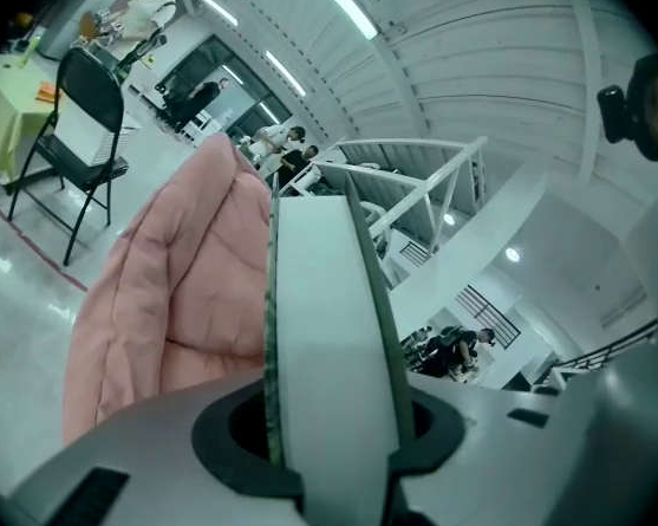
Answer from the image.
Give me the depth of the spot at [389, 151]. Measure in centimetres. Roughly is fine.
154 centimetres
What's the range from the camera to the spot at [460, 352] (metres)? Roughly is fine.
1.92 metres
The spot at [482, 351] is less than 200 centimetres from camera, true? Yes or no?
no
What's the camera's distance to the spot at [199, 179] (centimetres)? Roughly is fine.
32 centimetres
